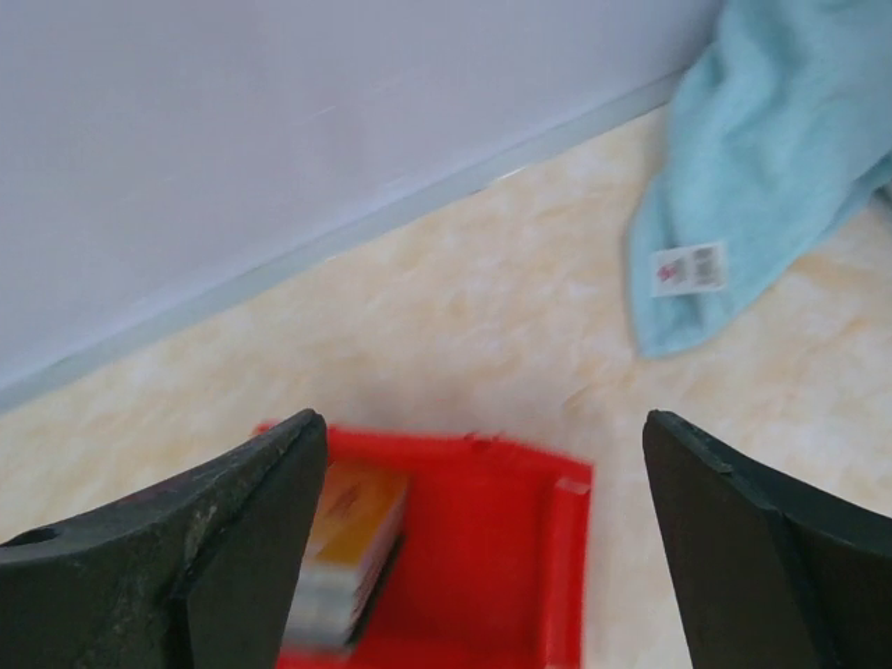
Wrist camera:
1. how far sideways is the red plastic bin near (480, 605) from the tool tip
Tell me briefly.
Estimate: 1.0 centimeters left.
2. Would the hand remain short of the red plastic bin near (480, 605) following a 4 centimeters forward move along its axis?
No
